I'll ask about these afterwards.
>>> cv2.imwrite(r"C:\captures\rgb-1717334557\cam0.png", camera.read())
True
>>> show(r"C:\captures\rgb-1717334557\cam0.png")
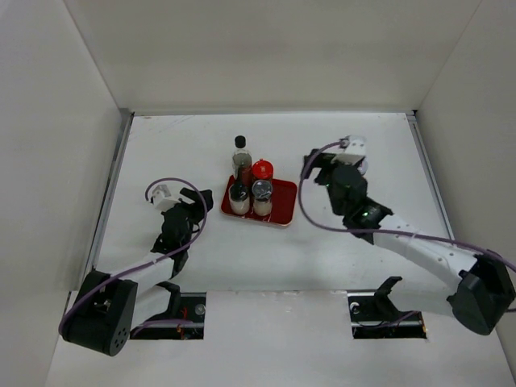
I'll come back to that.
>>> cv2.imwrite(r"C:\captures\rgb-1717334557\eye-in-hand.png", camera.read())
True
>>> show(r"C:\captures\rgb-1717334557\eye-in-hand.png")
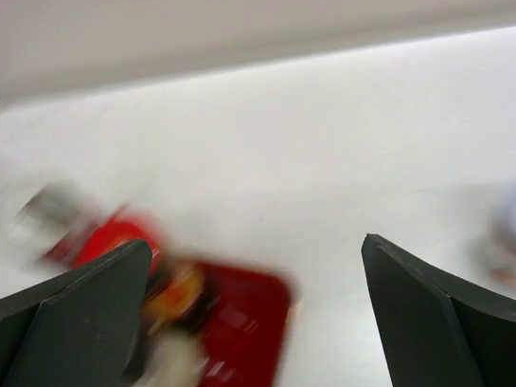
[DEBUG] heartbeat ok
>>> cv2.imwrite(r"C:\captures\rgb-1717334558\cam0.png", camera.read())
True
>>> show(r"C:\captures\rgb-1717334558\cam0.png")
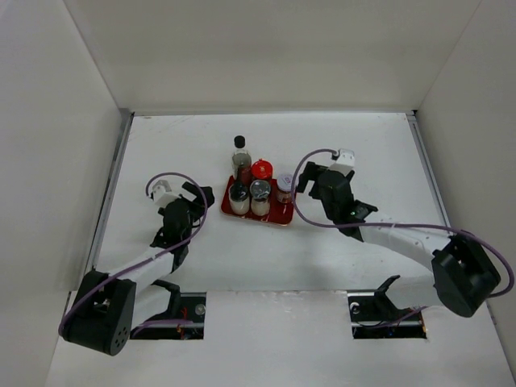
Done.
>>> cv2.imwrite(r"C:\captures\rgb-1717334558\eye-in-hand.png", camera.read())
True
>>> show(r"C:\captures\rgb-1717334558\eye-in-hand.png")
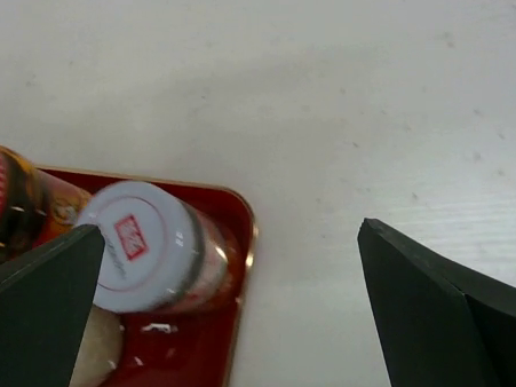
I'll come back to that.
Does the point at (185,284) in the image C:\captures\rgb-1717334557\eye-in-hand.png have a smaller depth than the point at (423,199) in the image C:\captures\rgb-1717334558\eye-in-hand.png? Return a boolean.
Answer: false
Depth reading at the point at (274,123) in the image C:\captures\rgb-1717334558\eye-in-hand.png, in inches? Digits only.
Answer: 12.3
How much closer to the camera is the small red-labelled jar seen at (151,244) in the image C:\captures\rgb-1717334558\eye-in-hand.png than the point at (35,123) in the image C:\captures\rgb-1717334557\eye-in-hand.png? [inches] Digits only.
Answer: 17.1
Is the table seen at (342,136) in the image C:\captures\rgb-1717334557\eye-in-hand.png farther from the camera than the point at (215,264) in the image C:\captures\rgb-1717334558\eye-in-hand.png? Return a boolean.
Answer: true
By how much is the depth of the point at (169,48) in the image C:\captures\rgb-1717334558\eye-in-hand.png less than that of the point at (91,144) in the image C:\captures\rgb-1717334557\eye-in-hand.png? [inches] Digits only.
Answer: 8.5
